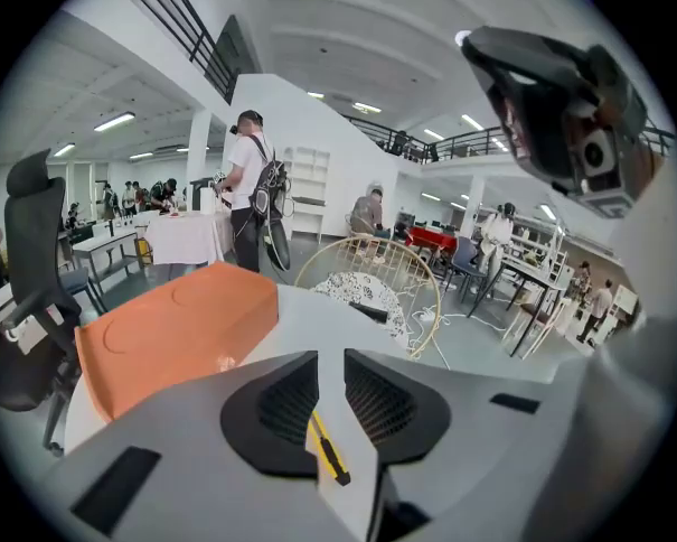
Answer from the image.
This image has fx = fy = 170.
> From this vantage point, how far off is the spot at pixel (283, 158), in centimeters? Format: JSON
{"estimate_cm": 287}
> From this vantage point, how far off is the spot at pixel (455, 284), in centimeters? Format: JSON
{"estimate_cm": 248}
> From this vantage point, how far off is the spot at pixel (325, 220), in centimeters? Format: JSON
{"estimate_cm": 357}
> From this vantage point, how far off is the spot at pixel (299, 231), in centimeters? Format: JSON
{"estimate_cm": 350}
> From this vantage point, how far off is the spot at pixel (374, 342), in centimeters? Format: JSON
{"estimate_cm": 26}
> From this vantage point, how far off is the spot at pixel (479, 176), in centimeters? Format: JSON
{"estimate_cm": 318}
